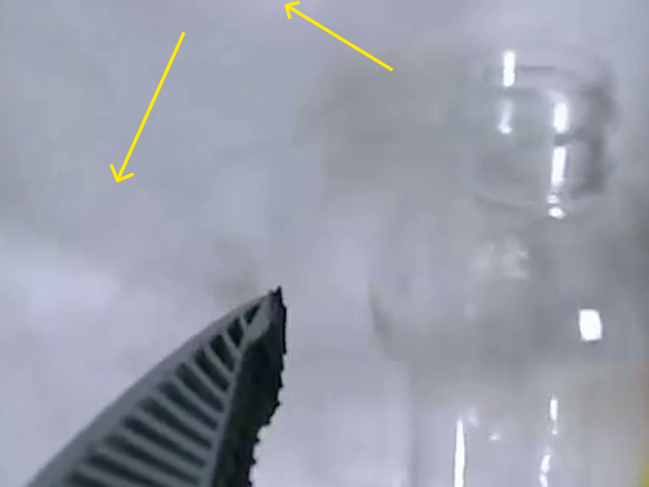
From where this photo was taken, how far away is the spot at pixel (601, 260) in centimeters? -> 12.3 cm
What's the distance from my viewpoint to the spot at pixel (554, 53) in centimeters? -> 10.5 cm
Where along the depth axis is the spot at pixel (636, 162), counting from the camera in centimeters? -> 11.4 cm
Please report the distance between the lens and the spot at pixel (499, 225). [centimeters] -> 12.1 cm
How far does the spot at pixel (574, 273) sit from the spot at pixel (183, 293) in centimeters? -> 6.6 cm
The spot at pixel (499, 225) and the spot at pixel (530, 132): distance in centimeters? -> 1.7 cm
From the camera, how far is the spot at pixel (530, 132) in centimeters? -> 11.2 cm
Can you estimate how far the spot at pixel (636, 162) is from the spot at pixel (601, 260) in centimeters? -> 1.8 cm
